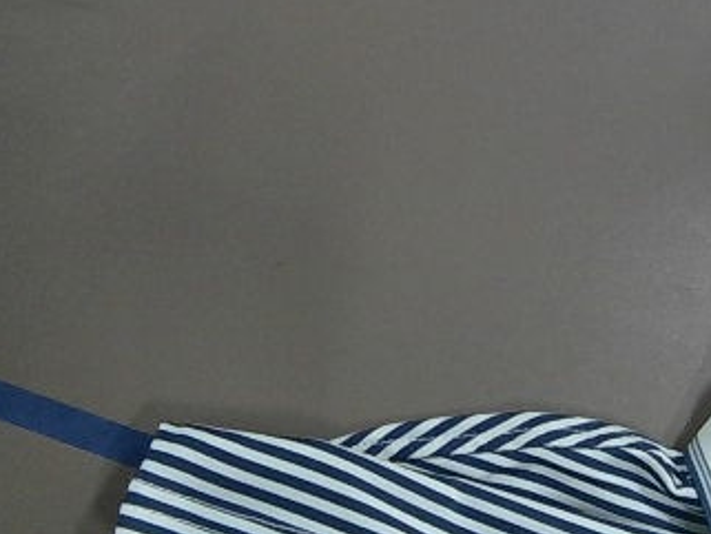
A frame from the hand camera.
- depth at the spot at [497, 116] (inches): 13.6
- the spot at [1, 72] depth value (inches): 12.8
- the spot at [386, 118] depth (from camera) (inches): 13.4
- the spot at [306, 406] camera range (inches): 12.1
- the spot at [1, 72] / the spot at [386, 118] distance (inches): 4.6
